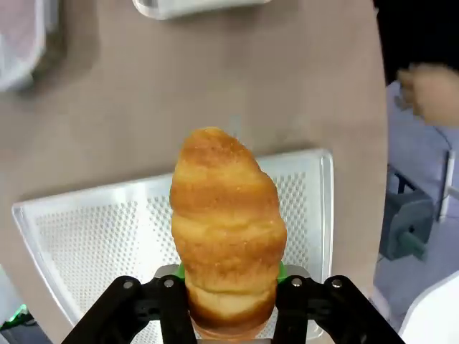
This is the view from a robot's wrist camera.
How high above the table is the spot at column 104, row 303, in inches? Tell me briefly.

Relative to the table, the height of the spot at column 104, row 303 is 7.6 inches.

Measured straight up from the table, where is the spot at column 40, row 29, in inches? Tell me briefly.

Measured up from the table, the spot at column 40, row 29 is at 2.5 inches.

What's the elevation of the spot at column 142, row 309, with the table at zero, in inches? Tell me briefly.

Relative to the table, the height of the spot at column 142, row 309 is 7.3 inches.

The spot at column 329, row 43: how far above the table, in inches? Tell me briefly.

Relative to the table, the height of the spot at column 329, row 43 is 0.0 inches.

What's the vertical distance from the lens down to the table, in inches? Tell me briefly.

The camera is 10.2 inches above the table.

